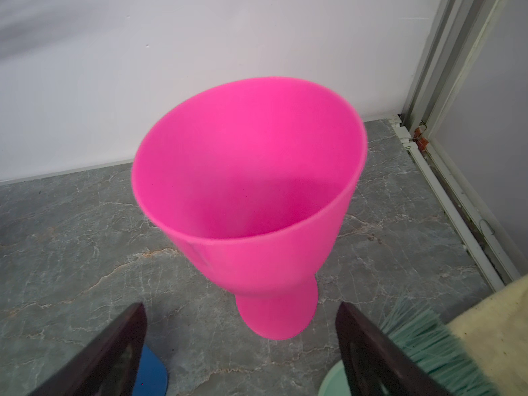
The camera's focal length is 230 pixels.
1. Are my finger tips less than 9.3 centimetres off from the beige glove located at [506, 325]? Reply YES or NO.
NO
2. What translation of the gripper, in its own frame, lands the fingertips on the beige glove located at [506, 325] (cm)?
It's 18.2 centimetres to the right, 5.8 centimetres down and 3.8 centimetres forward.
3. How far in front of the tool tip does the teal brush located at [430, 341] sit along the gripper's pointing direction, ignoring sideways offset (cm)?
3.1 centimetres.
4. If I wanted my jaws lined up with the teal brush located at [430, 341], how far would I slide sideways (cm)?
Around 12.9 centimetres to the right.
